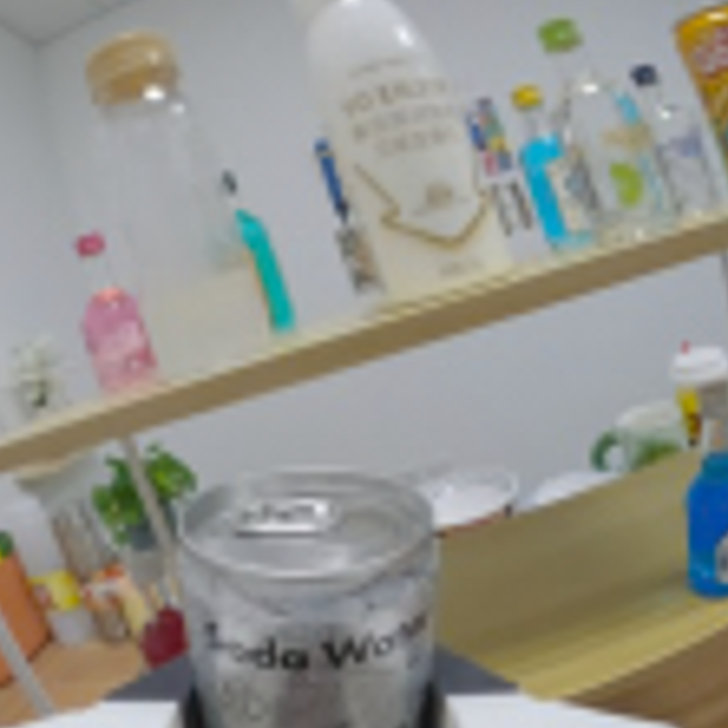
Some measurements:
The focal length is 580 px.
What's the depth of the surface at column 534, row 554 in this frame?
33.0 cm

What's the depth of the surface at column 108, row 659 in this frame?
60.6 cm

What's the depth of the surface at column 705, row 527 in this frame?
21.5 cm

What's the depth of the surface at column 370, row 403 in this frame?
204.6 cm

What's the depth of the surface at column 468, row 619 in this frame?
28.4 cm

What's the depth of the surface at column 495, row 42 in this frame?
189.3 cm

